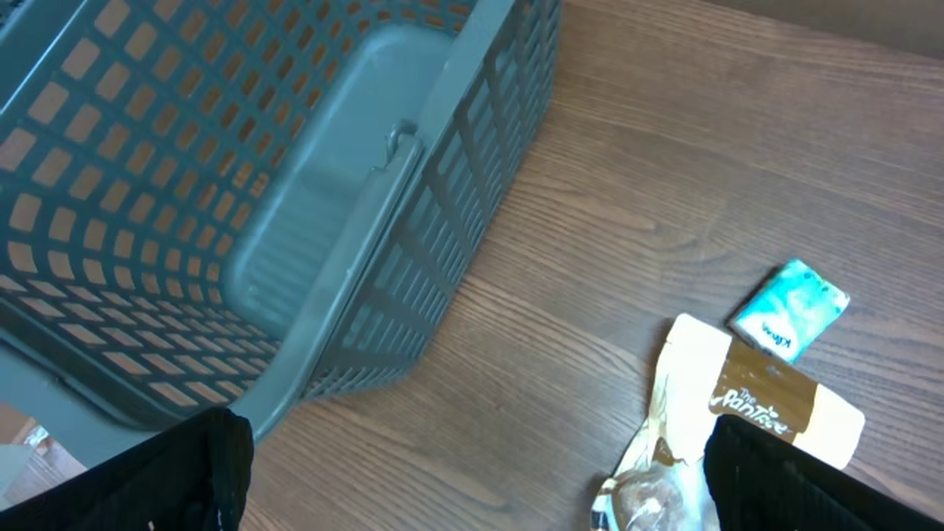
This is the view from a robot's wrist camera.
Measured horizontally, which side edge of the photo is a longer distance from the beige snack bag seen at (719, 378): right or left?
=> left
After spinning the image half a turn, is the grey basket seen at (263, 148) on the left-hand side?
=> no
